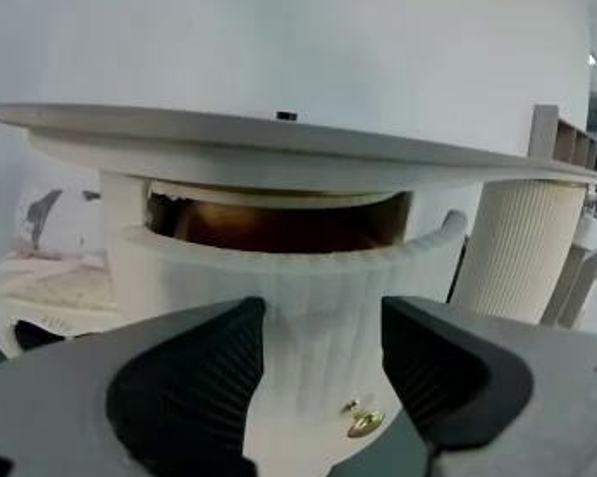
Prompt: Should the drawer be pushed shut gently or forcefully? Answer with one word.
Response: Gently

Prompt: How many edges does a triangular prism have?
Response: Nine edges

Prompt: Could you estimate how much farther the surface at 434,128 is from the camera than the surface at 276,90? Use centimetres.
Response: 17.5 centimetres

Prompt: The ribbed white pedestal near 522,247 is how far from the camera? Use centimetres.
Response: 52.9 centimetres

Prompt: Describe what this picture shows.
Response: A two-fingered gripper is in front of a white piece of furniture with a partly open, curved drawer under a flat top.

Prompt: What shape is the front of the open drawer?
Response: The front of the drawer is curved, bowing outward.

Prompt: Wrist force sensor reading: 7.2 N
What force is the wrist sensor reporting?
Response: The wrist sensor is reporting a force of 7.2 N.

